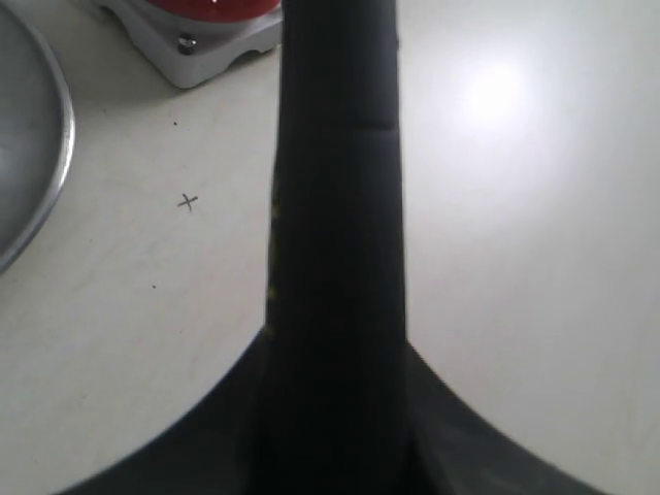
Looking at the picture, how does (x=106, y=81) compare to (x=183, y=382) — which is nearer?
(x=183, y=382)

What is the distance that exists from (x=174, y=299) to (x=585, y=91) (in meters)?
0.368

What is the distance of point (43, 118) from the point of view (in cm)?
21.6

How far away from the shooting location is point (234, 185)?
250mm

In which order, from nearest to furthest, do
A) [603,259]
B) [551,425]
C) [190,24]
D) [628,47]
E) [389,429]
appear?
1. [389,429]
2. [190,24]
3. [551,425]
4. [603,259]
5. [628,47]

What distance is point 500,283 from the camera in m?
0.288

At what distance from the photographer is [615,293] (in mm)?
321

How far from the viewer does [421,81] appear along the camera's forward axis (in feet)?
1.121

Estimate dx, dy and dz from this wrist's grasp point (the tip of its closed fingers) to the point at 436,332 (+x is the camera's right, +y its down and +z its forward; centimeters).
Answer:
(5.3, 2.3, 13.7)

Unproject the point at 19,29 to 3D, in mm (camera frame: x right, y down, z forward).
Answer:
(-136, -86, 225)

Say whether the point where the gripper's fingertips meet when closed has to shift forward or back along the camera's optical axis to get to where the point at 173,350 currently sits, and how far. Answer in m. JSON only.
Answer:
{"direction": "forward", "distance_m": 0.085}

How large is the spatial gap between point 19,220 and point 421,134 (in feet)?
0.727

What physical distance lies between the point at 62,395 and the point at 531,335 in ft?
0.746

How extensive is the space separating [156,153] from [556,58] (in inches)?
13.42

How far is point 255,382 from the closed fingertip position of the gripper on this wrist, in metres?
0.039

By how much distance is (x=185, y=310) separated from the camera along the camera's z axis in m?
0.213

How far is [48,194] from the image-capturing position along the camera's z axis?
0.649ft

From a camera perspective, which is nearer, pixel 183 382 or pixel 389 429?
pixel 389 429

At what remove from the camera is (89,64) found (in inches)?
9.78

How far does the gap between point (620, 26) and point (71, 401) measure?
0.550 meters

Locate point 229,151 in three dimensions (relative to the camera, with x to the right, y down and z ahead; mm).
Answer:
(-50, -37, 257)

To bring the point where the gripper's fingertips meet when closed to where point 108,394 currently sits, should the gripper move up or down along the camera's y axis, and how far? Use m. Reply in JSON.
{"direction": "down", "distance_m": 0.031}

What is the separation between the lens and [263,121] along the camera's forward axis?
274mm

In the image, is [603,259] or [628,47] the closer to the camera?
[603,259]

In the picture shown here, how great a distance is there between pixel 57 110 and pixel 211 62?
3.04 inches

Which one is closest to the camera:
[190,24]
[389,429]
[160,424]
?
[389,429]

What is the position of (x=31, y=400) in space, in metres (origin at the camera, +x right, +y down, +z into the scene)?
(-0.103, 0.061, 0.179)
